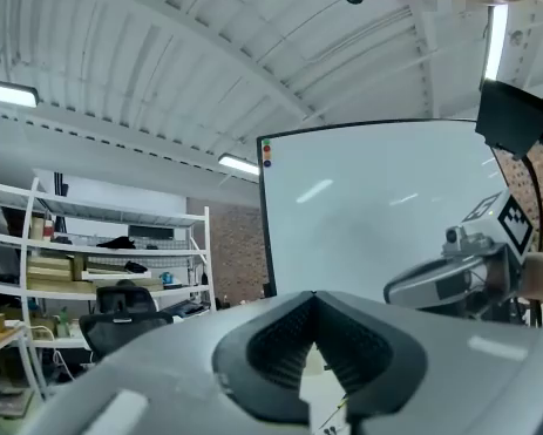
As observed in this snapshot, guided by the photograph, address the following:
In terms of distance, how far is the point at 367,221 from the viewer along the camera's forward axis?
0.539 meters

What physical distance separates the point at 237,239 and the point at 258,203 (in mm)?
1398

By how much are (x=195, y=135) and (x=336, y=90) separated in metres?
1.822

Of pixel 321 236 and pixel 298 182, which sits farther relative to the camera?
pixel 298 182

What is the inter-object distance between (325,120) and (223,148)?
150.5 centimetres

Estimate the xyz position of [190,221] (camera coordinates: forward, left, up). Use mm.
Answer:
(2246, 1030, -53)

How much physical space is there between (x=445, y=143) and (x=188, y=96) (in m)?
2.155

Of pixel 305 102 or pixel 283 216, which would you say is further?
pixel 305 102

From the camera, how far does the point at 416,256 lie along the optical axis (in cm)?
47.4

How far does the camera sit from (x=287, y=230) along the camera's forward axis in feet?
1.953

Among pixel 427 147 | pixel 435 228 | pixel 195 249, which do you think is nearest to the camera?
pixel 435 228

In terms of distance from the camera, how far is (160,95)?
1495 millimetres

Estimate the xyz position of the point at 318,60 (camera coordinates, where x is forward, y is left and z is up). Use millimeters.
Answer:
(1241, -369, 1449)

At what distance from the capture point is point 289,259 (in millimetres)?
575

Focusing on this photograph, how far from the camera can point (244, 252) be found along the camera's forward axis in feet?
14.651

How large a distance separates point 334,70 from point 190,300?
3095mm

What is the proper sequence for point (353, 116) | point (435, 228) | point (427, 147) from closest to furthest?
point (435, 228) → point (427, 147) → point (353, 116)

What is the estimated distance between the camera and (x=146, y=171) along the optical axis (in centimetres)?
237.4

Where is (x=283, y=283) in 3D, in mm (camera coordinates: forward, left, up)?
(564, -33, -213)

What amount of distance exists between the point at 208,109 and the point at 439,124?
2090 mm

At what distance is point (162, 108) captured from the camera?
5.445 feet

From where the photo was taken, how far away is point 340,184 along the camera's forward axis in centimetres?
58.4

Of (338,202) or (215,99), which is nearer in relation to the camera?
(338,202)
